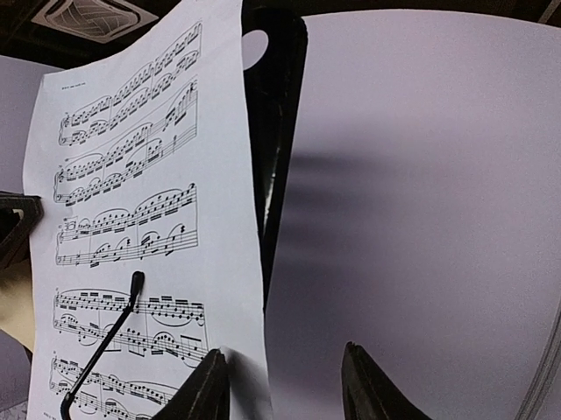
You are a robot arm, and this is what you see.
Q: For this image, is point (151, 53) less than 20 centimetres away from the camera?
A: yes
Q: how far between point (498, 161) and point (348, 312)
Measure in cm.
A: 36.9 centimetres
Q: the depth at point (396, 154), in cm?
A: 45.7 centimetres
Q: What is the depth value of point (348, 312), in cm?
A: 50.6 centimetres
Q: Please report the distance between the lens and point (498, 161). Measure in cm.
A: 39.3 centimetres
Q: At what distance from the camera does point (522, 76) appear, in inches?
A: 14.2 inches
